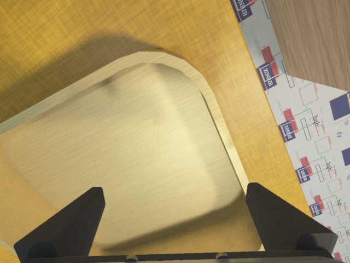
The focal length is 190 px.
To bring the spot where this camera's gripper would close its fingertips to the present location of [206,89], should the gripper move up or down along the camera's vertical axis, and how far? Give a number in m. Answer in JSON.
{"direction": "up", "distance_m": 0.073}

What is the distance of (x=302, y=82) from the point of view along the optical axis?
0.837 m

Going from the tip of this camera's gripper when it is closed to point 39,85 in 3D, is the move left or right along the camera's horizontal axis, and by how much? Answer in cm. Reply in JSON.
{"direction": "left", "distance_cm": 15.1}

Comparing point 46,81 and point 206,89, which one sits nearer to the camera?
point 206,89

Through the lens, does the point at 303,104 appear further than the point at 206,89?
Yes

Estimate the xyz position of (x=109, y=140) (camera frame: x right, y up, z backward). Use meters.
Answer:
(-0.083, -0.011, -0.233)

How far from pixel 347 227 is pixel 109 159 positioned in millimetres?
1690

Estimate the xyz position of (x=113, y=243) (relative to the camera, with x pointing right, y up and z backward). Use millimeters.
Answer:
(-105, -189, -316)

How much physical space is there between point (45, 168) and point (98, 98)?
0.428ft

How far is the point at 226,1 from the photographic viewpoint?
174mm

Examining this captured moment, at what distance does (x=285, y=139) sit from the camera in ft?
3.147

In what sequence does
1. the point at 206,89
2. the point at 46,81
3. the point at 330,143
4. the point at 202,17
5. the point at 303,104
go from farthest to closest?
1. the point at 330,143
2. the point at 303,104
3. the point at 46,81
4. the point at 202,17
5. the point at 206,89

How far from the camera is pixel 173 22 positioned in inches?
7.14

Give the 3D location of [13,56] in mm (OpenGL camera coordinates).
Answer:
(-170, 78, -195)

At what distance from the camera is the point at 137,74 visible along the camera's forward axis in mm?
199

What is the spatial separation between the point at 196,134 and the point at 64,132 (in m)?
0.162

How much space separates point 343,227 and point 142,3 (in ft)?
5.700

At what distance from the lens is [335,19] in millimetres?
460

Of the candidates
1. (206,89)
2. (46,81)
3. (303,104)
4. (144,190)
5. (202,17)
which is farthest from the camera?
(303,104)

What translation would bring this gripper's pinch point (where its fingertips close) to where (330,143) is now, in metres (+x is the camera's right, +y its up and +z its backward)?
(0.808, -0.019, -0.842)

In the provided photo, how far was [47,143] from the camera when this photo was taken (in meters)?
0.235

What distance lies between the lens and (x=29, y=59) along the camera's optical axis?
0.196 m

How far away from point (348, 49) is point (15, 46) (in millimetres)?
671

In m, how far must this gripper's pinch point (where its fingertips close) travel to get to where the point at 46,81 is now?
0.190

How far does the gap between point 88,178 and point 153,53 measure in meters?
0.205

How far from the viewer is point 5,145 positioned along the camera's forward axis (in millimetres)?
236
